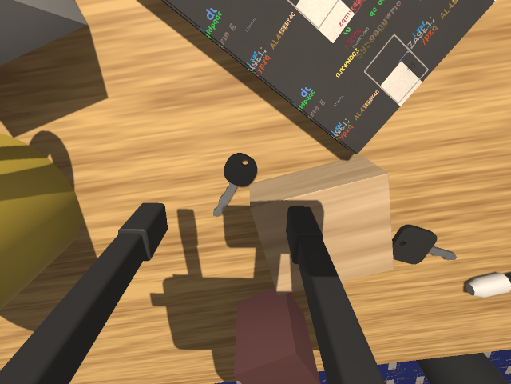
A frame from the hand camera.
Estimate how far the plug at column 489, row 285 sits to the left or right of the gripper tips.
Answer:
177 mm to the right
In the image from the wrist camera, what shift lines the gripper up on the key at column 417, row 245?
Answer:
122 mm to the right, then 44 mm down
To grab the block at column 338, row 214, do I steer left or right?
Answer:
Right
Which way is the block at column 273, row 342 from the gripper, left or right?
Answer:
Right
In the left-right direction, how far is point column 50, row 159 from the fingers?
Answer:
103 mm to the left
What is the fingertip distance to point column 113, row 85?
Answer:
90 mm
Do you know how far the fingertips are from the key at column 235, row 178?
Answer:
38 mm
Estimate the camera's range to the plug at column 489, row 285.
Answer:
177 mm
